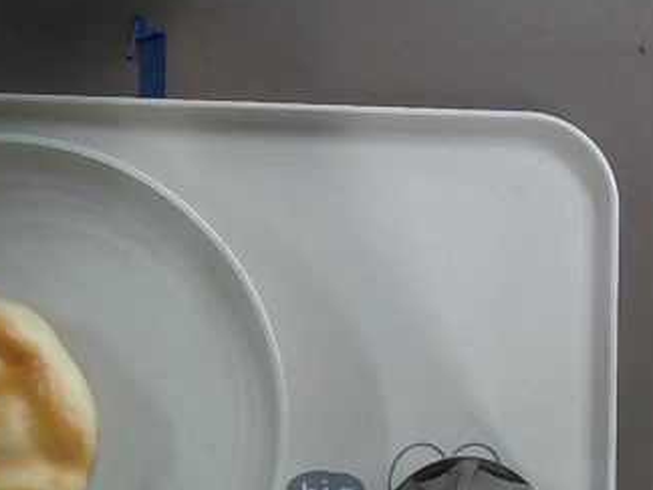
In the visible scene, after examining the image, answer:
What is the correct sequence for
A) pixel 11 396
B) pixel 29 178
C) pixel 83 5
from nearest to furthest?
pixel 11 396, pixel 29 178, pixel 83 5

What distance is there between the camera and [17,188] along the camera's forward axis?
1.116ft

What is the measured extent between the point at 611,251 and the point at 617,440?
7.1 centimetres

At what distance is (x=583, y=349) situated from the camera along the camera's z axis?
0.34 m

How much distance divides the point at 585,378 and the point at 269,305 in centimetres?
12.0

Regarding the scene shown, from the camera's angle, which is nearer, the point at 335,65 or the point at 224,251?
the point at 224,251

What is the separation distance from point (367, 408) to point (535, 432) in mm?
62

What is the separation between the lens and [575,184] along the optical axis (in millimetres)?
344

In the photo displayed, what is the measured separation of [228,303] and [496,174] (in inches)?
4.32

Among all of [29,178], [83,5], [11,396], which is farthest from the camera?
[83,5]

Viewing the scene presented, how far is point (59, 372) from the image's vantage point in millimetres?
319

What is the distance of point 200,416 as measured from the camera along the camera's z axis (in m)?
0.34

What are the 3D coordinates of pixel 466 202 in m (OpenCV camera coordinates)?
(0.052, -0.016, 0.346)

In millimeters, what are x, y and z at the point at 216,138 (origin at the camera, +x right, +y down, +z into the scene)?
(-41, -40, 351)

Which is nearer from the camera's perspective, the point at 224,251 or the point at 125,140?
the point at 224,251

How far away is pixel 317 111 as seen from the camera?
0.35 metres

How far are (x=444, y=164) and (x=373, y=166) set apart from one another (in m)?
0.03

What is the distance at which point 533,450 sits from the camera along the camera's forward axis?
0.34 metres

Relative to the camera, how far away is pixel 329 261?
0.35 meters

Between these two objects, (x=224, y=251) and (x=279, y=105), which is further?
(x=279, y=105)

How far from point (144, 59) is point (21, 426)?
14.0 cm

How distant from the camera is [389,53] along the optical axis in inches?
13.90

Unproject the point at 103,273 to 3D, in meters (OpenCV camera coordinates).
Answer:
(-0.080, 0.010, 0.344)
